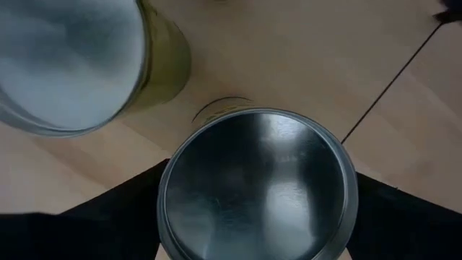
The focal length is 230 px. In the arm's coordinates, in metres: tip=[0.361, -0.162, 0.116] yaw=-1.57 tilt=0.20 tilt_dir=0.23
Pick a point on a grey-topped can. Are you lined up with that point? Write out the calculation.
Grey-topped can: at (256, 188)
Where the gripper would land: (254, 173)
Offset right in the image: about 0.000 m
Offset up in the image: about 0.004 m
Image right, in the arm's axes = (cos(yaw), sin(yaw)) = (cos(-1.57), sin(-1.57)) = (0.001, -1.000)
Image up, in the arm's axes = (-sin(yaw), cos(yaw)) = (1.000, 0.001)
Move = offset right * image right + offset up * image up = 0.000 * (0.001, -1.000) + 0.004 * (1.000, 0.001) = (0.004, 0.000) m
Goal = tip + move = (0.361, -0.162) + (0.004, 0.000) = (0.365, -0.162) m
Length of the move = sqrt(0.004^2 + 0.000^2) = 0.004 m
Lined up (within 0.02 m)? 0.004 < 0.02, so yes
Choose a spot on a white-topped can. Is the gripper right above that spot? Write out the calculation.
White-topped can: at (65, 58)
Where the gripper would land: (254, 173)
Offset right in the image: about -0.068 m
Offset up in the image: about 0.050 m
Image right, in the arm's axes = (cos(yaw), sin(yaw)) = (cos(-1.57), sin(-1.57)) = (0.001, -1.000)
Image up, in the arm's axes = (-sin(yaw), cos(yaw)) = (1.000, 0.001)
Move = offset right * image right + offset up * image up = -0.068 * (0.001, -1.000) + 0.050 * (1.000, 0.001) = (0.050, 0.068) m
Goal = tip + move = (0.361, -0.162) + (0.050, 0.068) = (0.411, -0.094) m
Length of the move = sqrt(0.050^2 + 0.068^2) = 0.084 m
Lined up (within 0.02 m)? 0.084 >= 0.02, so no
